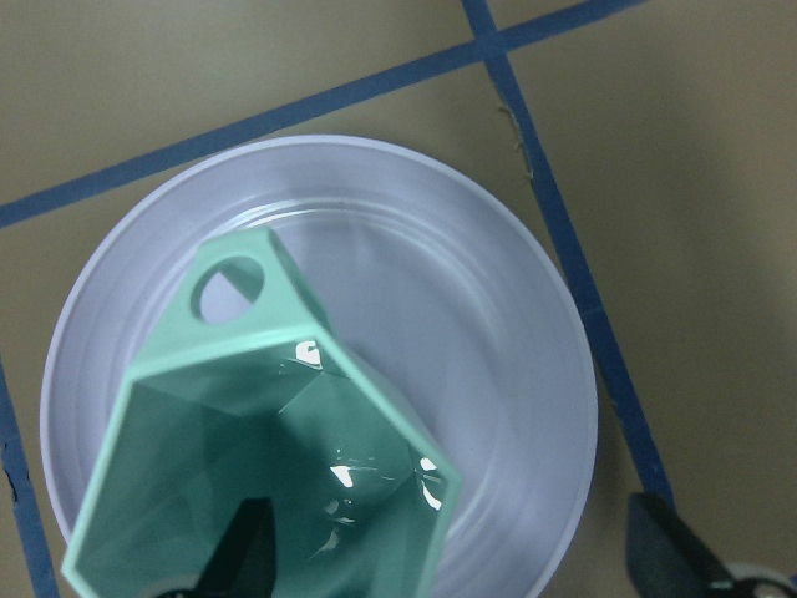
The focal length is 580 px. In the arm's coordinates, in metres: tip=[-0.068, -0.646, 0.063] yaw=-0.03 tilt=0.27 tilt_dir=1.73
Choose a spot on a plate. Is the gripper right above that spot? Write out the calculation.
Plate: pixel (432, 280)
Spot straight below the gripper: (445, 493)
Offset right in the picture ≈ -0.002 m
Offset up in the picture ≈ 0.074 m
Picture right, in the arm's axes = (cos(yaw), sin(yaw)) = (cos(-0.03), sin(-0.03)) = (1.000, -0.030)
Picture up, in the arm's axes = (-sin(yaw), cos(yaw)) = (0.030, 1.000)
Move = offset right * picture right + offset up * picture up = -0.002 * (1.000, -0.030) + 0.074 * (0.030, 1.000) = (0.000, 0.074) m
New position = tip + move = (-0.068, -0.646) + (0.000, 0.074) = (-0.068, -0.572) m
Length of the move = sqrt(0.000^2 + 0.074^2) = 0.074 m
Lined up (within 0.02 m)? 0.074 >= 0.02, so no
